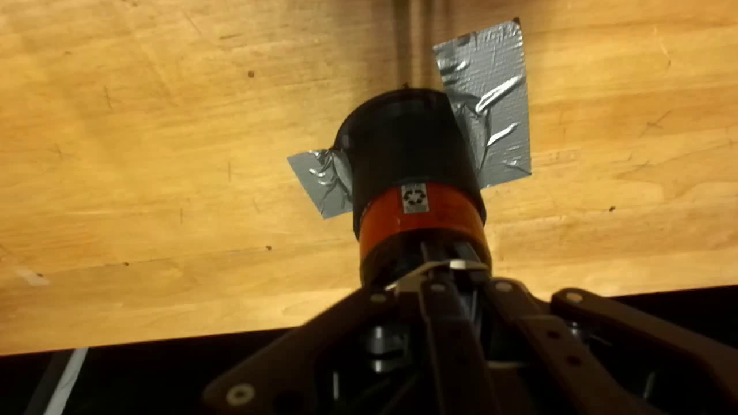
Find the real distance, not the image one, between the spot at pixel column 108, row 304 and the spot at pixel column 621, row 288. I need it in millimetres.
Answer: about 543 mm
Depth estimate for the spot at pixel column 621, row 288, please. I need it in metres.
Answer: about 0.451 m
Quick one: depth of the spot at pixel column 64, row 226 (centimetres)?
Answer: about 35.1 cm
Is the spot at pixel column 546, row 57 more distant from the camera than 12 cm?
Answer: yes
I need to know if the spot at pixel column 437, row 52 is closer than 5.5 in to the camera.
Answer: no
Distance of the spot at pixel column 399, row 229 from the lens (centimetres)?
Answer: about 21.3 cm
